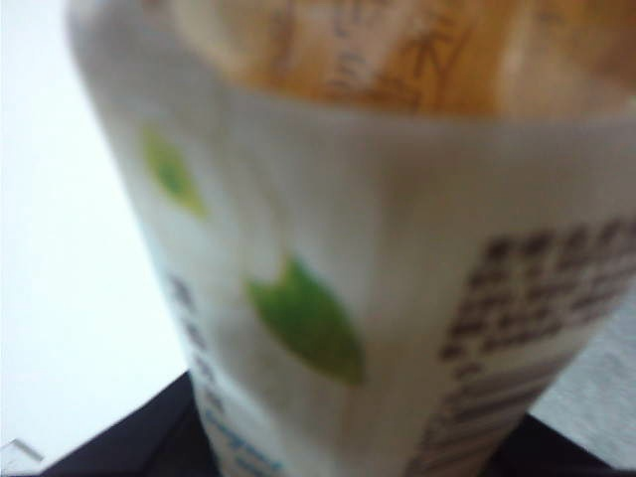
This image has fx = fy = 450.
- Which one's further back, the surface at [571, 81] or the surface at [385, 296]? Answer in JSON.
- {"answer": "surface at [571, 81]"}
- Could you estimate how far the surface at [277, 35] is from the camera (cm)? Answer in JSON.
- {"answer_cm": 14.0}
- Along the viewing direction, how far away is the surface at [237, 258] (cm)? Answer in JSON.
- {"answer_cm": 10.9}
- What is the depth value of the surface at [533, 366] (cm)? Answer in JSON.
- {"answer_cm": 12.1}
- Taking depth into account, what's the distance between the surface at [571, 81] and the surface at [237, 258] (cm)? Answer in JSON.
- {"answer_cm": 10.3}
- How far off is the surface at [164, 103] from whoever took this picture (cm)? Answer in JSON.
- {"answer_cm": 13.3}
